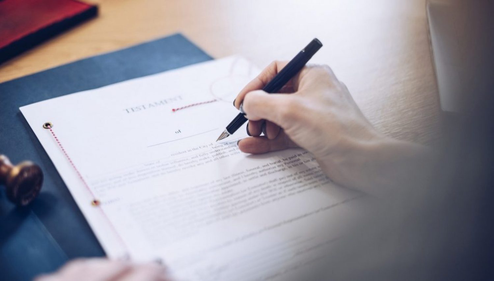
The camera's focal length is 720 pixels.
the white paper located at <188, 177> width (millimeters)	175
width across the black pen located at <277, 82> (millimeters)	11
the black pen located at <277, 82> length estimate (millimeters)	123
